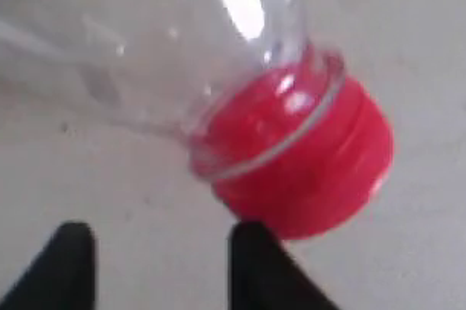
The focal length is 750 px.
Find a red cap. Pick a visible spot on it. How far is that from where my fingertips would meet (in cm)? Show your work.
Where the fingertips would meet: pixel (181, 286), depth ≈ 12.0 cm
Red cap: pixel (304, 135), depth ≈ 11.8 cm
Forward = object depth − fingertip depth = 11.8 − 12.0 = -0.2 cm
Right of the fingertips ≈ 1.9 cm
Down from the fingertips ≈ -2.4 cm
Straight-line distance = √(forward² + right² + down²) = √((-0.2)² + 1.9² + (-2.4)²) = 3.1 cm
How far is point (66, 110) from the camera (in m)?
0.148
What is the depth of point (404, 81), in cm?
17.7
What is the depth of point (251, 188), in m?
0.120
